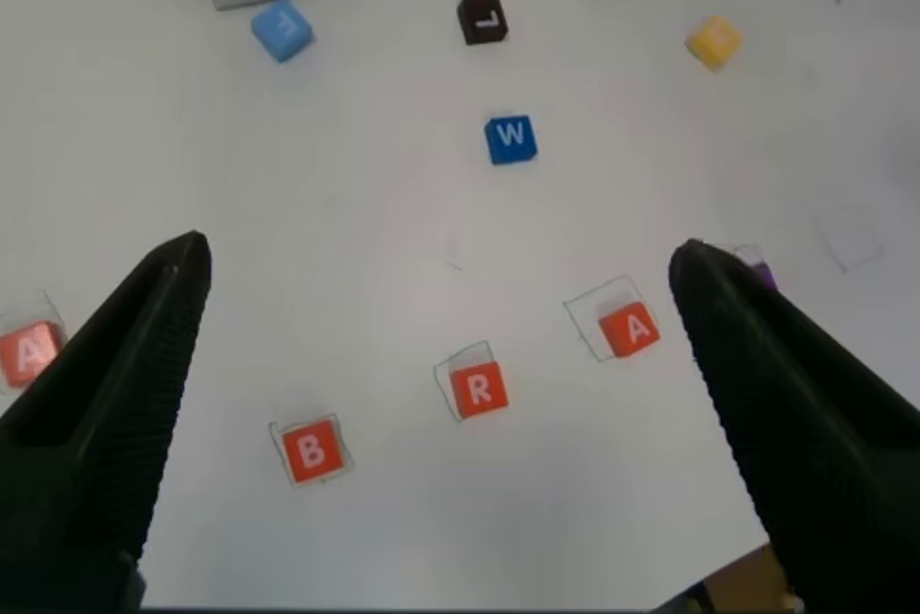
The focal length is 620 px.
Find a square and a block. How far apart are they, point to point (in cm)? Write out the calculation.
Square: pixel (506, 130), depth ≈ 43.1 cm
Block: pixel (282, 31), depth ≈ 41.2 cm
Offset across the image ≈ 16.6 cm
Depth offset = 43.1 − 41.2 = 1.9 cm
Distance = √(offset across the image² + depth offset²) = √(16.6² + 1.9²) = 16.7 cm
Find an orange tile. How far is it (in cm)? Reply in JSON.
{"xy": [630, 327], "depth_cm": 42.1}
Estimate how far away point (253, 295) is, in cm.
38.8
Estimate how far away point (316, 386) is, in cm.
38.5
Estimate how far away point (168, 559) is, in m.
0.348
